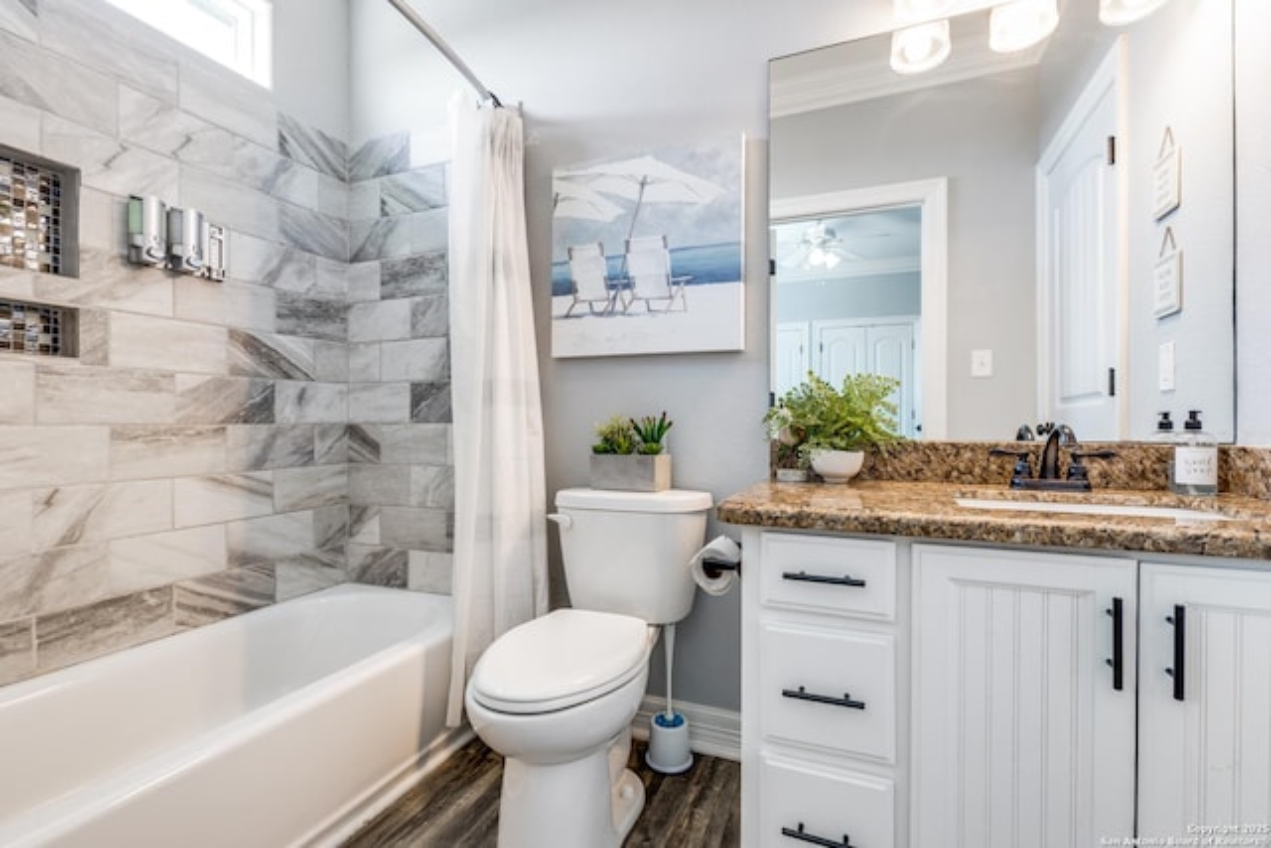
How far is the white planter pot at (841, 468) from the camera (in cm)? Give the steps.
Opposite edges: (810, 465), (862, 467)
True span ≈ 13.9 cm
Span in pixels = √((862 − 810)² + (467 − 465)²) = 52 px
Focal length ≈ 600 px
Depth = focal length × true span / span in pixels = 600 × 13.9 / 52 = 160.4 cm
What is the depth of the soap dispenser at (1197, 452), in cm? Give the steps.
Opposite edges: (1193, 409), (1193, 495)
True span ≈ 18.6 cm
Span in pixels = 495 − 409 = 86 px
Depth = focal length × true span / span in pixels = 600 × 18.6 / 86 = 129.8 cm
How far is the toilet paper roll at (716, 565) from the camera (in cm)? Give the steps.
Opposite edges: (719, 535), (719, 596)
True span ≈ 15.5 cm
Span in pixels = 596 − 535 = 61 px
Depth = focal length × true span / span in pixels = 600 × 15.5 / 61 = 152.5 cm
